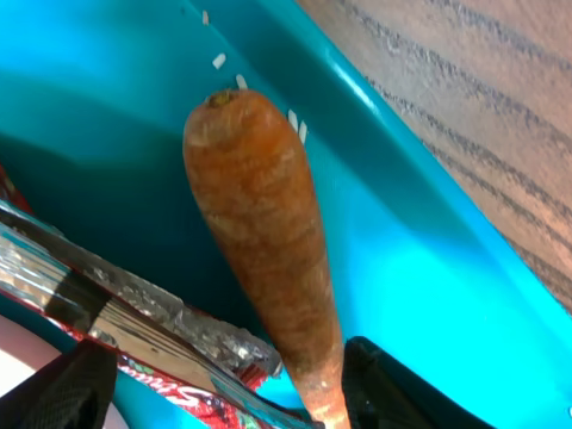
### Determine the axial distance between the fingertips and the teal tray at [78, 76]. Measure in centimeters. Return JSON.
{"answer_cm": 3.7}

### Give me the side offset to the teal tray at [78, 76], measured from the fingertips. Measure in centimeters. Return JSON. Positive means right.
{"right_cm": -4.0}

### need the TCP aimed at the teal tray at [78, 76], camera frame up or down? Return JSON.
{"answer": "up"}

